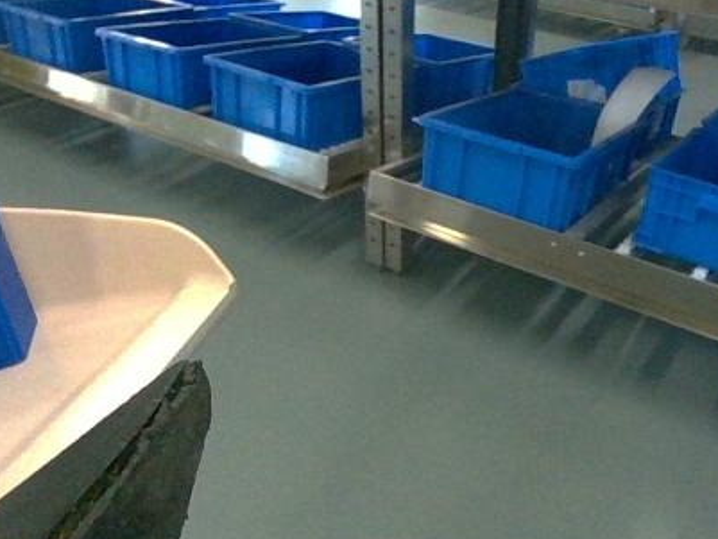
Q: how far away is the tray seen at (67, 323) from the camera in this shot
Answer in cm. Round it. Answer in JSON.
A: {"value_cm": 30}
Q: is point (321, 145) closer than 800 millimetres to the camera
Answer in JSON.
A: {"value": false}
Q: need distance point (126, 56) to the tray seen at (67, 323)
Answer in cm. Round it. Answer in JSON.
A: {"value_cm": 184}
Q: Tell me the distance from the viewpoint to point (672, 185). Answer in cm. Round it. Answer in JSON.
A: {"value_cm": 128}
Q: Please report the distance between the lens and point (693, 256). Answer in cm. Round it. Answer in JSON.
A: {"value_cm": 130}
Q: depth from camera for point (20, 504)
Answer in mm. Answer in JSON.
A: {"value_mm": 75}
